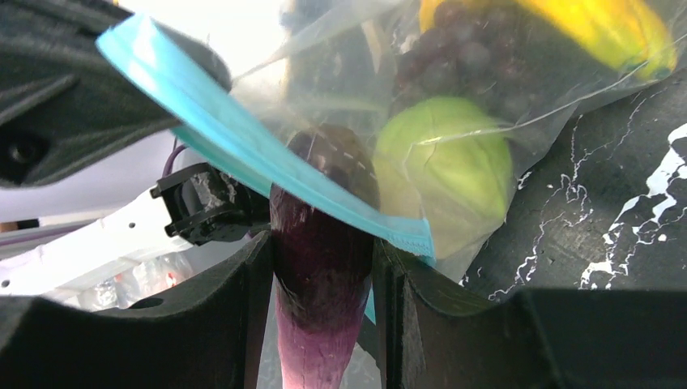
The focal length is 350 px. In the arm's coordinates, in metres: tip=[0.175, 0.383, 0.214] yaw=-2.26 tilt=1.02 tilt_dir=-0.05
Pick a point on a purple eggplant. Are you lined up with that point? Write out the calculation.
Purple eggplant: pixel (322, 268)
Where the gripper would land, going straight down: (324, 238)
Gap right in the picture ≈ 0.014 m
Gap up in the picture ≈ -0.006 m
Picture right, in the arm's axes = (cos(yaw), sin(yaw)) = (cos(-2.26), sin(-2.26)) = (-0.636, -0.772)
Picture up, in the arm's axes = (-sin(yaw), cos(yaw)) = (0.772, -0.636)
Move = gap right × picture right + gap up × picture up = 0.014 × (-0.636, -0.772) + (-0.006) × (0.772, -0.636) = (-0.014, -0.007) m
Goal = tip + move = (0.175, 0.383) + (-0.014, -0.007) = (0.161, 0.376) m
Length of the move = √((-0.014)² + (-0.007)²) = 0.016 m
Lined up (within 0.02 m)? 0.016 < 0.02, so yes
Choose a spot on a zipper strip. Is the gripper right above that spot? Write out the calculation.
Zipper strip: pixel (268, 158)
Where the gripper would land, going straight down: (324, 238)
Gap right in the picture ≈ 0.023 m, after correcting for the viewing angle (in raw pixels, the point is left of the landing spot)
Gap up in the picture ≈ 0.035 m
Picture right, in the arm's axes = (cos(yaw), sin(yaw)) = (cos(-2.26), sin(-2.26)) = (-0.636, -0.772)
Picture up, in the arm's axes = (-sin(yaw), cos(yaw)) = (0.772, -0.636)
Move = gap right × picture right + gap up × picture up = 0.023 × (-0.636, -0.772) + 0.035 × (0.772, -0.636) = (0.012, -0.040) m
Goal = tip + move = (0.175, 0.383) + (0.012, -0.040) = (0.187, 0.343) m
Length of the move = √(0.012² + (-0.040)²) = 0.042 m
Lined up (within 0.02 m)? 0.042 ≥ 0.02, so no
